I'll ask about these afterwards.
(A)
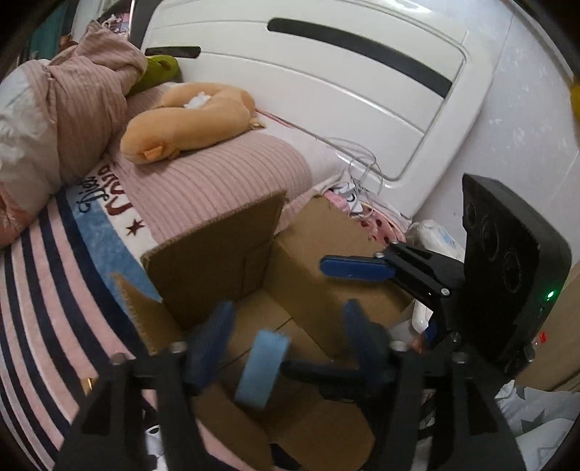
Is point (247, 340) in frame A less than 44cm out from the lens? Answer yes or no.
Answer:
Yes
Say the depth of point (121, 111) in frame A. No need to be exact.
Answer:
33cm
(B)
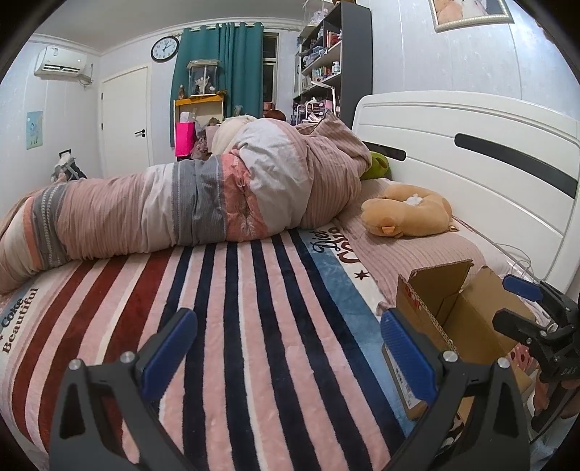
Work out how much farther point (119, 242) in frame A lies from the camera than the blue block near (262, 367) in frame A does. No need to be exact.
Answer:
12cm
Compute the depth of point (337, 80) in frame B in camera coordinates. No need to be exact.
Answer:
132cm
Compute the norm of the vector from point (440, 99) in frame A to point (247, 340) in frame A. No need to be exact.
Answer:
62cm
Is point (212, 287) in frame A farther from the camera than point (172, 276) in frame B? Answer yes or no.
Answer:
No
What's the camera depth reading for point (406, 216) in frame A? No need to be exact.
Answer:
53cm
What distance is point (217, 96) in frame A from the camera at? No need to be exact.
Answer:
42cm
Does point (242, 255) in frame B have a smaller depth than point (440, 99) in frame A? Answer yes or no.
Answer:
No
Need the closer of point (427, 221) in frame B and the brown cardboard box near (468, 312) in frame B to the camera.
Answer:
The brown cardboard box near (468, 312) in frame B
